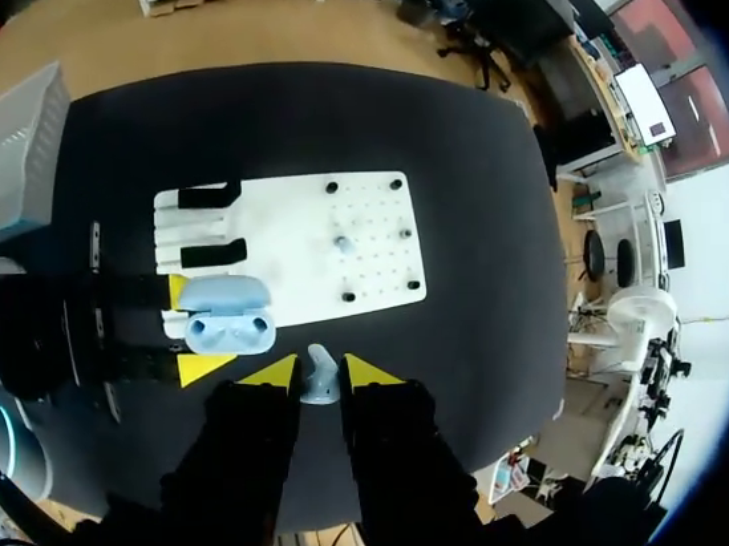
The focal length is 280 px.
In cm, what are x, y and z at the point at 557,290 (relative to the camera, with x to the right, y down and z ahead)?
(37.6, 3.9, 45.3)

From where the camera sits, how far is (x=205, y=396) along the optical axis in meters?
0.25

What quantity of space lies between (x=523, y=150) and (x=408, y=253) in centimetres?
35.5

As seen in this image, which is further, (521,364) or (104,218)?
(521,364)

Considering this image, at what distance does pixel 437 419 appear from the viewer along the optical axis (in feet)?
1.13

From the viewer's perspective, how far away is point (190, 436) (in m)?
0.24

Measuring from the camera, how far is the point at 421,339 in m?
0.34

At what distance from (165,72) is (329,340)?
1.47 metres

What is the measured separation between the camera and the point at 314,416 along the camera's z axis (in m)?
0.29

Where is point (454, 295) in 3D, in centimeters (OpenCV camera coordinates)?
(11.9, 3.0, 35.8)

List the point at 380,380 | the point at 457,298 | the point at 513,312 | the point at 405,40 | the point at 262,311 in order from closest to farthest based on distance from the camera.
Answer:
the point at 380,380, the point at 262,311, the point at 457,298, the point at 513,312, the point at 405,40

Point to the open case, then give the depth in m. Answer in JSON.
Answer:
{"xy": [227, 315], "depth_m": 0.132}

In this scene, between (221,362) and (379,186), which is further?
(379,186)

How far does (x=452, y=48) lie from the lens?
1.35 meters

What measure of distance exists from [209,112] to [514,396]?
2.036 feet

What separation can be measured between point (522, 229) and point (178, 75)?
0.58 metres

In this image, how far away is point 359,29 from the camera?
3.875 feet

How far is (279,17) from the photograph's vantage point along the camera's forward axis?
1.03m

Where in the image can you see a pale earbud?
(320, 387)
